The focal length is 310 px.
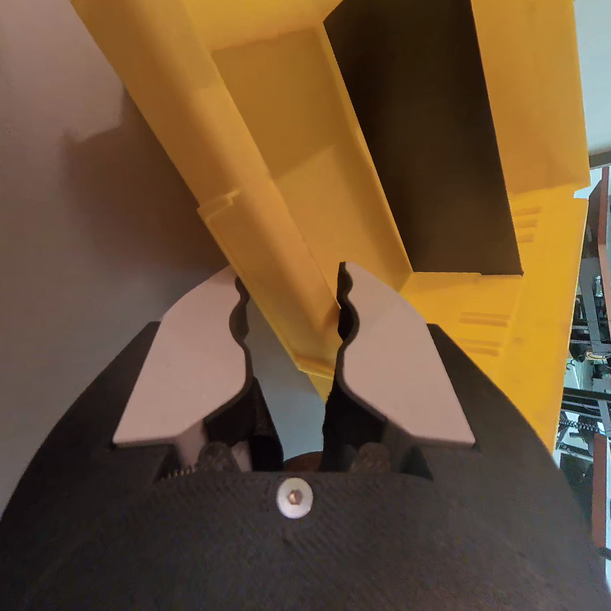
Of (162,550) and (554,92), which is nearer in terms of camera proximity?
(162,550)

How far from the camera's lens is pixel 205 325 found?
0.091 meters

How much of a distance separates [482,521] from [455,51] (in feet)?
0.616

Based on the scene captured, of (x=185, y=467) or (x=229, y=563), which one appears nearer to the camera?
(x=229, y=563)

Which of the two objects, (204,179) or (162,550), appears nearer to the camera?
(162,550)

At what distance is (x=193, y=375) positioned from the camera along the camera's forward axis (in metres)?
0.076

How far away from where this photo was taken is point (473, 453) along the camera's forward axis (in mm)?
64

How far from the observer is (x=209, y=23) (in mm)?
108

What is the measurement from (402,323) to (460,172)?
131mm

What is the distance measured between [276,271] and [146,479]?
0.065 meters

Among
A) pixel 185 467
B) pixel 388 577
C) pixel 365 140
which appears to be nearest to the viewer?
pixel 388 577

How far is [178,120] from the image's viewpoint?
7.9 centimetres

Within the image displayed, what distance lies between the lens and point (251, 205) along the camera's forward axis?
8.9cm

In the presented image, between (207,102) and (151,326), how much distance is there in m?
0.064

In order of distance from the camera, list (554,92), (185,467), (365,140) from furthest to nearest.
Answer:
(554,92), (365,140), (185,467)

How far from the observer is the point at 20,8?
87 millimetres

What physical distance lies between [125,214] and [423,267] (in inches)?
7.92

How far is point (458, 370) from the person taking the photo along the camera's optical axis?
0.081 metres

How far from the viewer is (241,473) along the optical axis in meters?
0.054

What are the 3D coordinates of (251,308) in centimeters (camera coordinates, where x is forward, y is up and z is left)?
(15.1, 0.0, 2.7)

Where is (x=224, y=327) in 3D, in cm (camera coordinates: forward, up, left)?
(9.1, -0.6, 2.4)

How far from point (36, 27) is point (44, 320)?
9.4 centimetres

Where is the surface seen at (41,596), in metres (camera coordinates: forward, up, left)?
(0.041, -0.038, 0.034)
